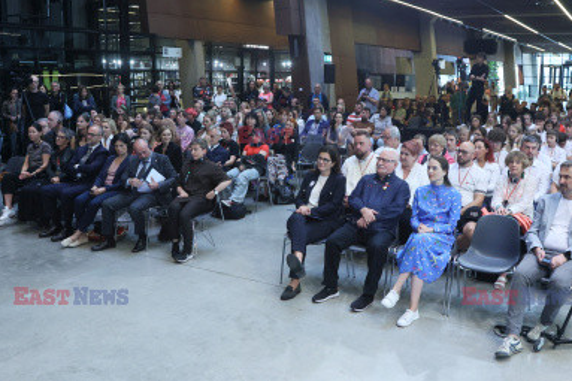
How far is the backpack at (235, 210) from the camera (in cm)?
746.3
